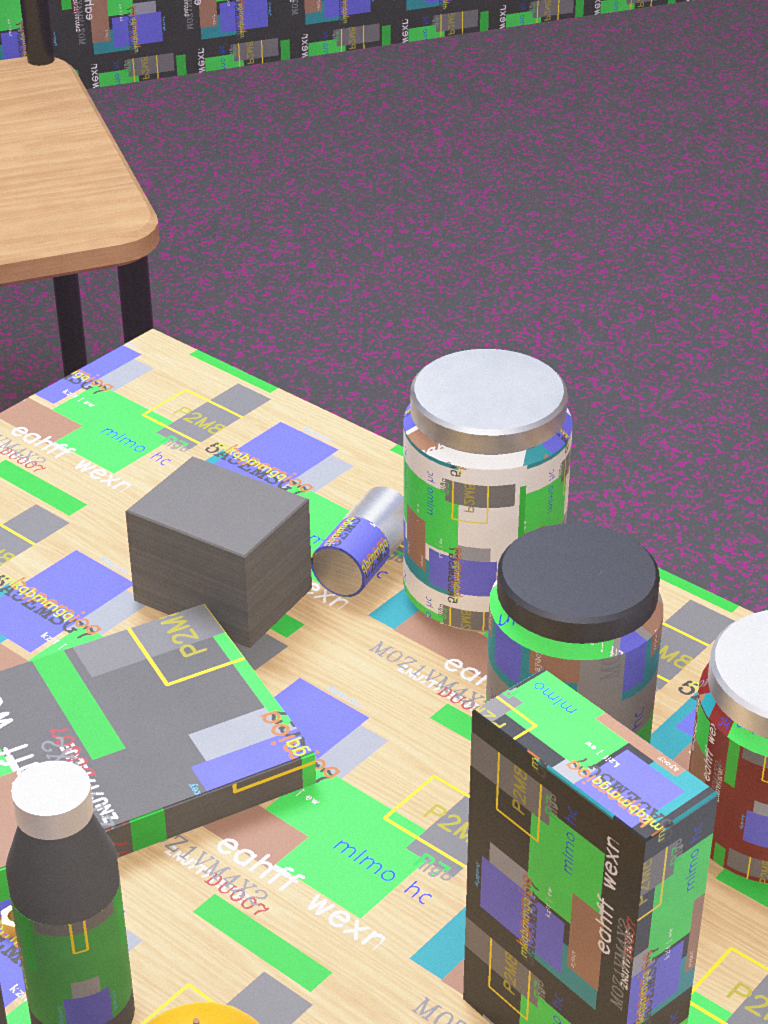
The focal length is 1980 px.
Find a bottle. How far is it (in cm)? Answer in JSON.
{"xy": [67, 902], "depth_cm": 76.8}
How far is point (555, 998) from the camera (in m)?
0.782
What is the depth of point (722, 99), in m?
3.031
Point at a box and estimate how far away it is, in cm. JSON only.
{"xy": [580, 865], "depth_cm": 72.9}
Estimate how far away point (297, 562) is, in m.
1.046
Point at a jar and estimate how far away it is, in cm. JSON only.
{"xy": [479, 475], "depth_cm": 97.5}
